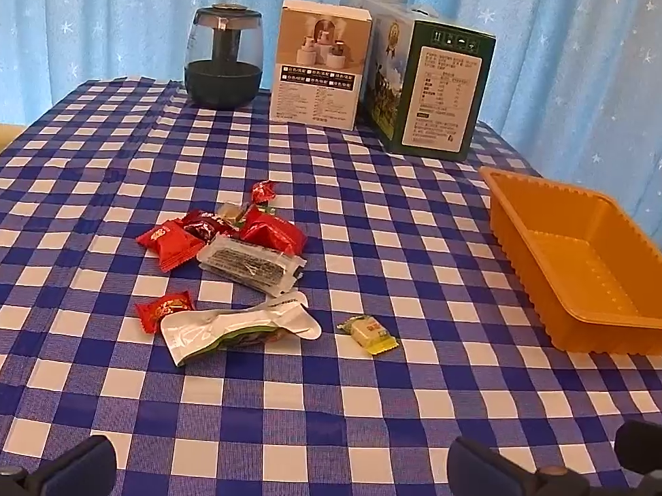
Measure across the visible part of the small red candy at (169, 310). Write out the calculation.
True size ≈ 4.1 cm
Edge pixels: (141, 320), (192, 304)
Size in the image = √((192 - 141)² + (320 - 304)²) = 53 px
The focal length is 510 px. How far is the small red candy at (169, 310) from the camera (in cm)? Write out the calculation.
Depth = focal length × true size / size in the image = 510 × 4.1 / 53 = 39.5 cm
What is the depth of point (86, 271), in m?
0.424
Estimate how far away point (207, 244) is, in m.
0.438
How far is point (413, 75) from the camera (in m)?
0.613
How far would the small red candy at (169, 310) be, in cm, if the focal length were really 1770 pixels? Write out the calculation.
Depth = focal length × true size / size in the image = 1770 × 4.1 / 53 = 136.9 cm
